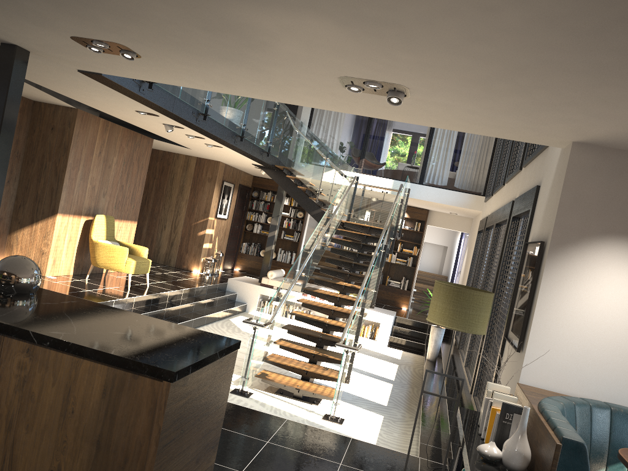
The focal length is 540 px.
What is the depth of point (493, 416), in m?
3.513
